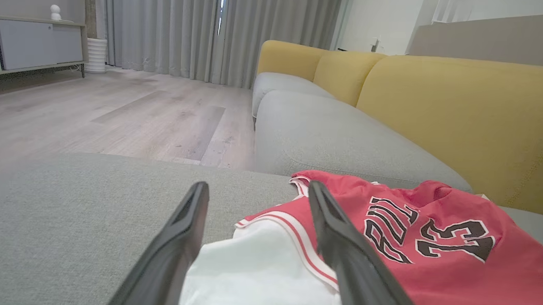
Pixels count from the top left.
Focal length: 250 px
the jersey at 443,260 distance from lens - 25.3 centimeters
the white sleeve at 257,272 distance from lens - 21.8 centimeters
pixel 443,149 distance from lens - 89.6 centimeters
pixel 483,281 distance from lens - 24.6 centimeters
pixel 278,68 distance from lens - 275.4 centimeters
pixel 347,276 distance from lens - 7.0 centimeters
